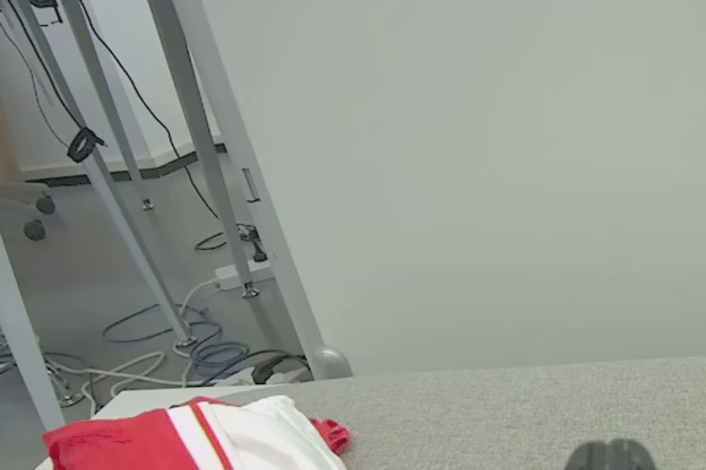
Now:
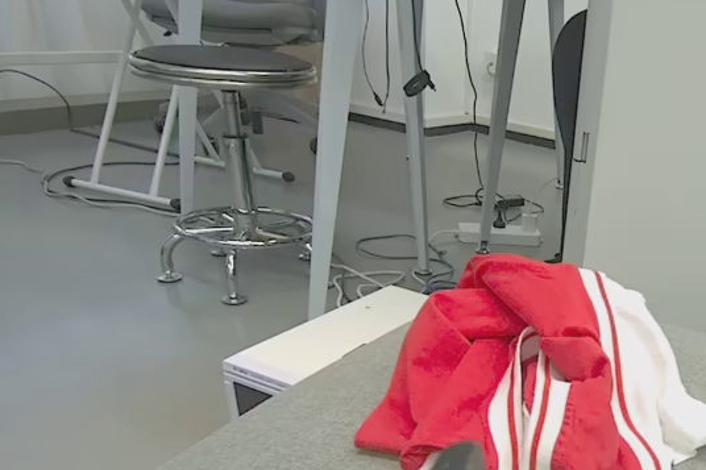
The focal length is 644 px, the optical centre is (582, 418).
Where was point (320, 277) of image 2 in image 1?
[47, 404]
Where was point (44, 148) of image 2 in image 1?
out of view
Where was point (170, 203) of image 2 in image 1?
out of view
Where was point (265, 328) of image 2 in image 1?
out of view
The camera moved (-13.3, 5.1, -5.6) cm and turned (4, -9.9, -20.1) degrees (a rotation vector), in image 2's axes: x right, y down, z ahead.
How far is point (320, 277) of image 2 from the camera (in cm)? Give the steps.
Match in image 1: (47, 404)
Lens distortion: too large to triangulate
Depth by eye ≈ 116.6 cm
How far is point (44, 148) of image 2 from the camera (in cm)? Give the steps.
Match in image 1: out of view, so can't triangulate
Depth by eye ≈ 220.7 cm
